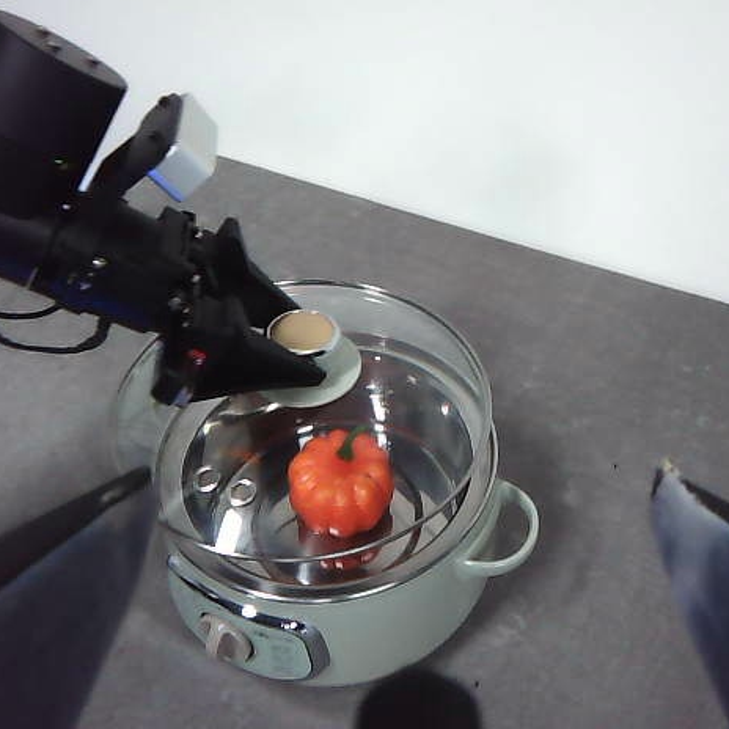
How much lateral travel brings the tool tip in line with the knob?
A: right by 10.9 centimeters B: left by 10.9 centimeters

B

Measure how far the pot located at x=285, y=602 is from the gripper's fingertips.
A: 147.2 centimeters B: 14.3 centimeters C: 31.1 centimeters D: 67.6 centimeters

C

As the gripper's camera sees it, which way, up or down, to aim at the knob?
A: down B: up

A

